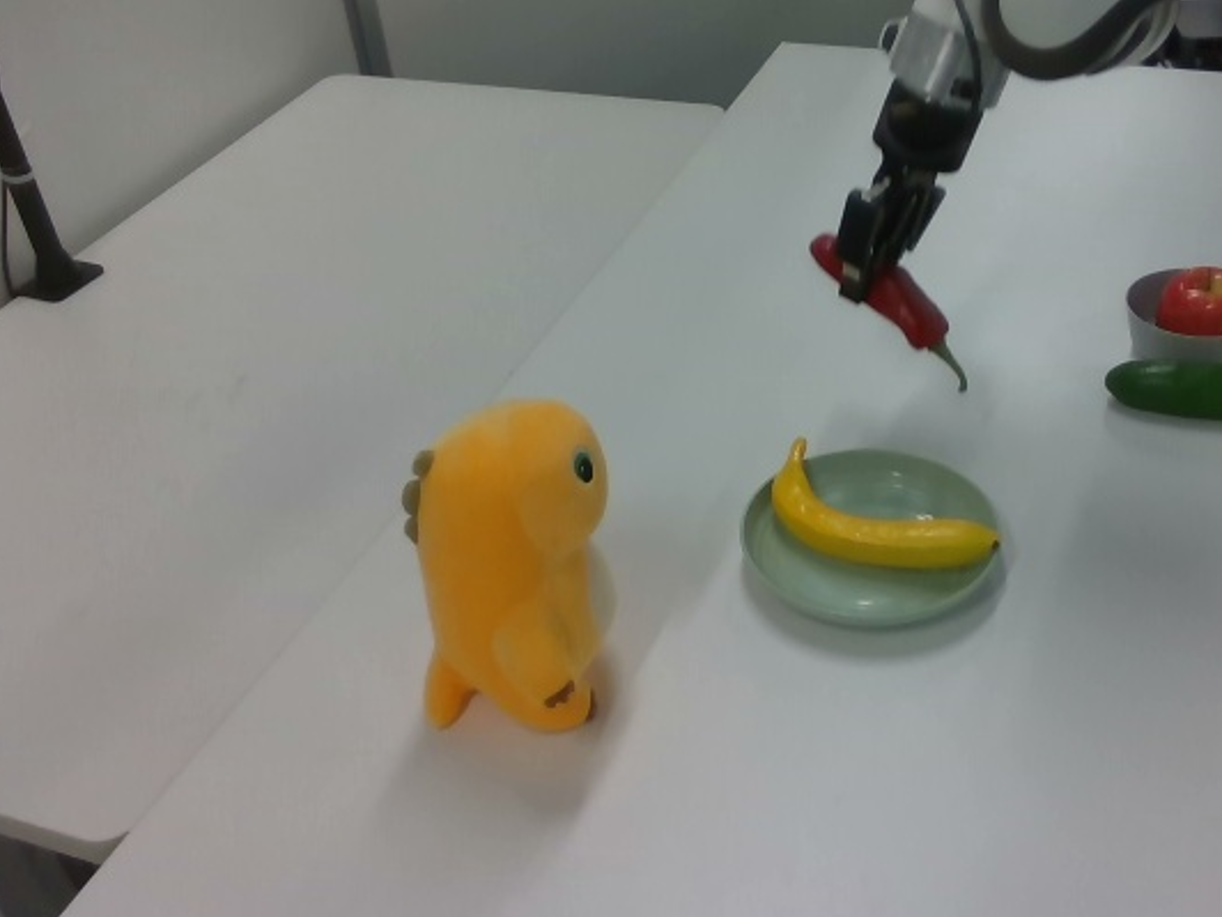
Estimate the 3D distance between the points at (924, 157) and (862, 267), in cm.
10.3
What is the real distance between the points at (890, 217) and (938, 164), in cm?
5.7
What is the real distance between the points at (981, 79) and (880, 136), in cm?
9.0
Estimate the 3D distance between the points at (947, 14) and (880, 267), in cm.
22.1
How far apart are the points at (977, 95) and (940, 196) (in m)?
0.13
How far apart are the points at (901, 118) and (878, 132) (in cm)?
2.7
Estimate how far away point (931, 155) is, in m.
1.06
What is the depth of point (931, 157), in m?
1.07
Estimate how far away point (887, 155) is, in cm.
107.7
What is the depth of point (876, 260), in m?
1.11
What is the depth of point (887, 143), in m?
1.07
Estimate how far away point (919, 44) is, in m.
1.04
